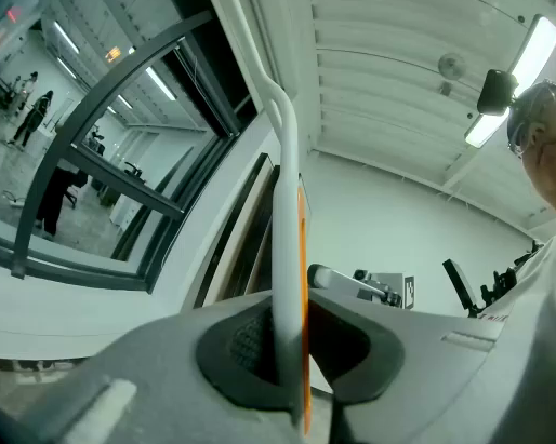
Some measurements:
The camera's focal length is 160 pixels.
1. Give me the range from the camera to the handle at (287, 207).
About 9.1 cm
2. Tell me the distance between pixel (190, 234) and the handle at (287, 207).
About 117.6 cm
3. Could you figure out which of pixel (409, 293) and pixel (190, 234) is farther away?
Pixel (190, 234)
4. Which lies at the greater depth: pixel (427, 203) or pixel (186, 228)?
Pixel (427, 203)
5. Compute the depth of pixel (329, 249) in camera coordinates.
About 177.1 cm
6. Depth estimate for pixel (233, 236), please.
About 109.9 cm
